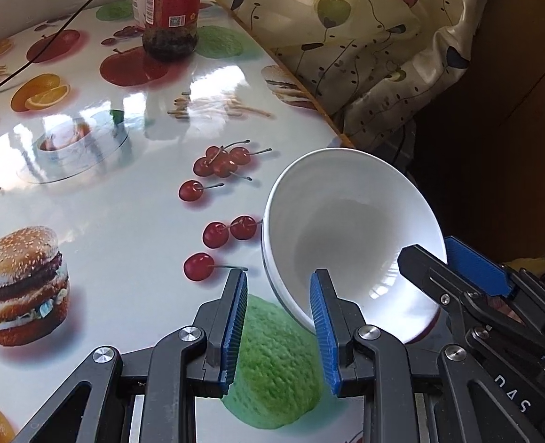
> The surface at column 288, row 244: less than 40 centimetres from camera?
Yep
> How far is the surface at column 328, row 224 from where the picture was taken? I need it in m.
It's about 0.162 metres away.
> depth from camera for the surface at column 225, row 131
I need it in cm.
24.0 centimetres.
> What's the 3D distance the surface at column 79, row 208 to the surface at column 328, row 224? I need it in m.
Just about 0.174 metres.
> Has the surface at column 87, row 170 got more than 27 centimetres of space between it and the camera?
Nope
